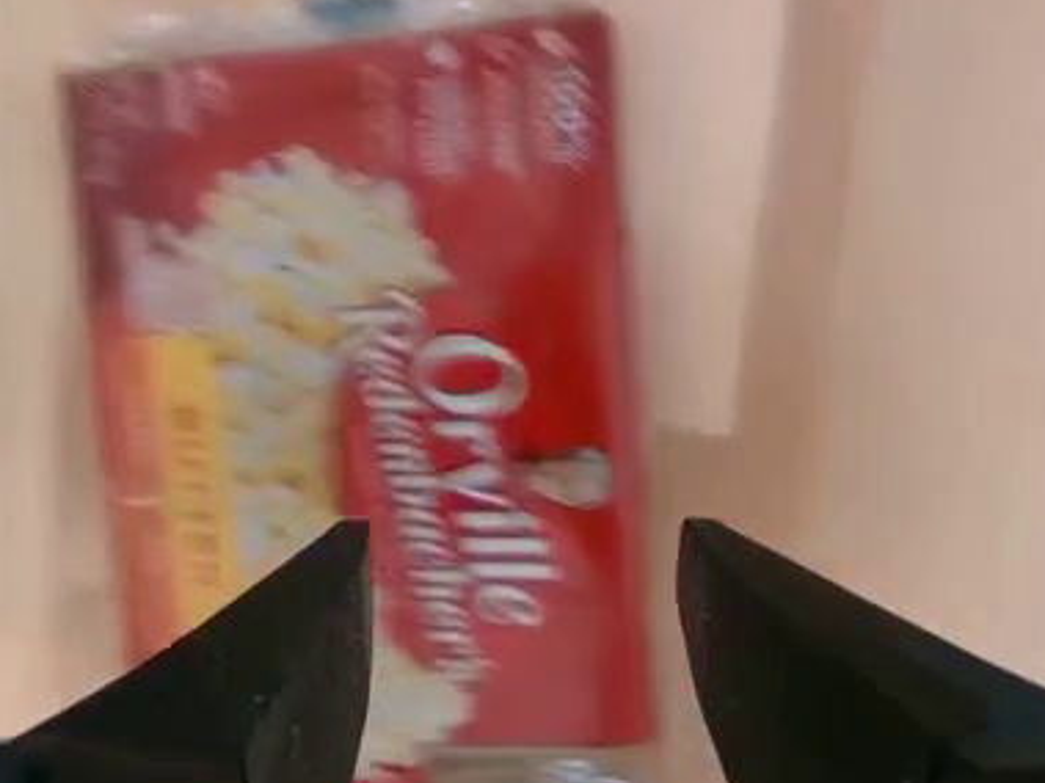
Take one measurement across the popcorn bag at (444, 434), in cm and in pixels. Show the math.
True size ≈ 9.3 cm
Edge pixels: (105, 460), (636, 420)
Size in pixels = √((636 − 105)² + (460 − 420)²) = 533 px
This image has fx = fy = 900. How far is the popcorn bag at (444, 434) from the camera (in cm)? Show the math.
Distance = focal length × true size ÷ size in pixels = 900 × 9.3 ÷ 533 = 15.7 cm
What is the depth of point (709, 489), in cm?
15.8
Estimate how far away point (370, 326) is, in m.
0.15
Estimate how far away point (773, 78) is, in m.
0.15
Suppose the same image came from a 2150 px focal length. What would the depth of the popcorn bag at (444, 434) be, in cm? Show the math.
Distance = focal length × true size ÷ size in pixels = 2150 × 9.3 ÷ 533 = 37.5 cm
